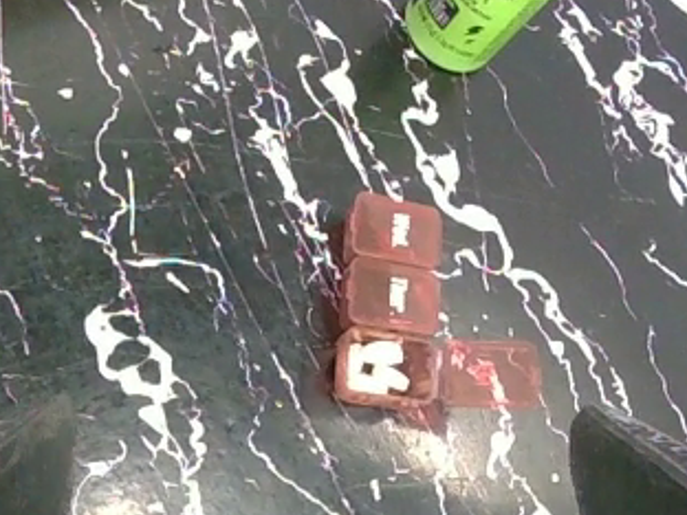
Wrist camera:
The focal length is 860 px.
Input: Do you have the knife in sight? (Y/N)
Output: N
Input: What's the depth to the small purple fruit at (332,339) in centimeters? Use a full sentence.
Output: I don't see any small purple fruit in this image.
Input: Please report the distance between the lens and the containers at (393,291). [centimeters] Use a full sentence.
Output: The distance from the camera to the containers at (393,291) comes out to 34.5 cm.
